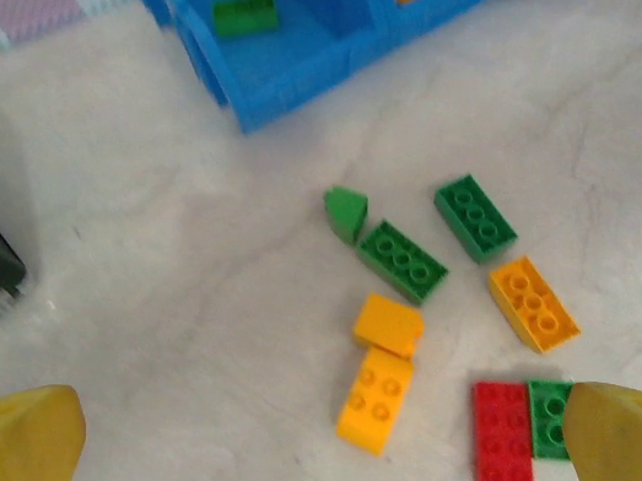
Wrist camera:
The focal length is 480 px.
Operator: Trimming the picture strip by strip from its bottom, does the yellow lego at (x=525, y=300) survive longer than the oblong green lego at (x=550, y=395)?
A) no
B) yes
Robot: B
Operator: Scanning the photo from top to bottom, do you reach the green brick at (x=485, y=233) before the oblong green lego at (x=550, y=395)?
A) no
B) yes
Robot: B
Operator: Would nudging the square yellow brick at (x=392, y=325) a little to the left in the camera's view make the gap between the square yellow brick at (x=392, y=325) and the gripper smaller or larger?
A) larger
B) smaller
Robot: B
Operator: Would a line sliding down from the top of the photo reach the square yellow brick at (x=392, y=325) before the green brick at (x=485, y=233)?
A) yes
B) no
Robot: B
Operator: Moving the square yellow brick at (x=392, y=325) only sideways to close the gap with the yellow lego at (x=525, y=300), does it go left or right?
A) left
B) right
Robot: B
